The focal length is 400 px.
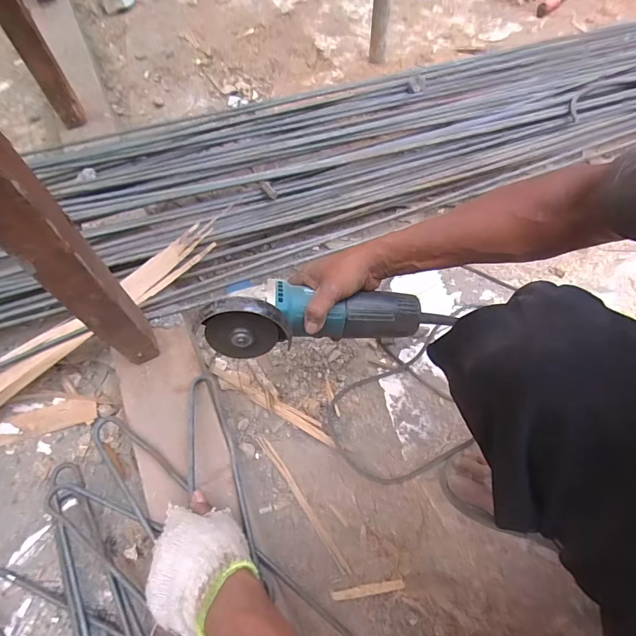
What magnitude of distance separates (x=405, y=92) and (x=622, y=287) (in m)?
0.593

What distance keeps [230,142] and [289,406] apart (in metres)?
0.546

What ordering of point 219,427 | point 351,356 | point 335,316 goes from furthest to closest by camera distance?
point 351,356
point 219,427
point 335,316

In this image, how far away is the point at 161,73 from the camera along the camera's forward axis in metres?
1.067

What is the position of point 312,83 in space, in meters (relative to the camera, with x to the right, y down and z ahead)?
(-0.016, -0.620, 1.044)

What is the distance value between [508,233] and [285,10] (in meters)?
1.212

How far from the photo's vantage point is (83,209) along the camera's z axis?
0.698 m

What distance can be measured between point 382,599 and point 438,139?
0.768 meters

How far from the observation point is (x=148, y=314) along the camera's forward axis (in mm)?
623

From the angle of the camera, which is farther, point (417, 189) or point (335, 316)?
point (417, 189)

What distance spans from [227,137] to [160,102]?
1.099ft

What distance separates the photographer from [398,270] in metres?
0.479

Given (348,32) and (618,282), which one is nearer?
(618,282)

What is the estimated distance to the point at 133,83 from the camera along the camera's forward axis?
1041 mm

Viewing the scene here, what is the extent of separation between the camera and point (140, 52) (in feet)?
3.633

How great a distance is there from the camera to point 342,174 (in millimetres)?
739

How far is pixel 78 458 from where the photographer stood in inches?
22.51

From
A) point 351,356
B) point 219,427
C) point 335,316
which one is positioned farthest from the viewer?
point 351,356

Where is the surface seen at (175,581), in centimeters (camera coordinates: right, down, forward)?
(-13.4, 24.7, 37.2)

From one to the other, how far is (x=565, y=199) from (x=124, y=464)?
0.636 meters

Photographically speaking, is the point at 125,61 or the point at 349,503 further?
the point at 125,61

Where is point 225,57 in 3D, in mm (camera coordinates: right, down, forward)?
(-261, -737, 1122)

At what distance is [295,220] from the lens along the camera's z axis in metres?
0.698
